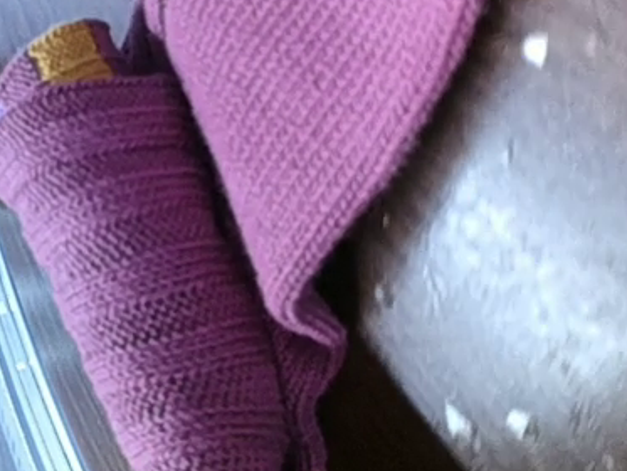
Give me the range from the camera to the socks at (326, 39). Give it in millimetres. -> Roughly 66 mm from the viewpoint.
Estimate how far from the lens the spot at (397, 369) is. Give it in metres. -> Somewhere near 0.076 m.
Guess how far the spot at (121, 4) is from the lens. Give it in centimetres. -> I'd say 12.1 cm.
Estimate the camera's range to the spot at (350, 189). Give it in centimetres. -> It's roughly 6.7 cm from the lens.
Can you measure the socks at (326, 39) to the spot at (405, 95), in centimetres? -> Approximately 1.3 cm.
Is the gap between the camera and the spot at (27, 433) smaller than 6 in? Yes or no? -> No.
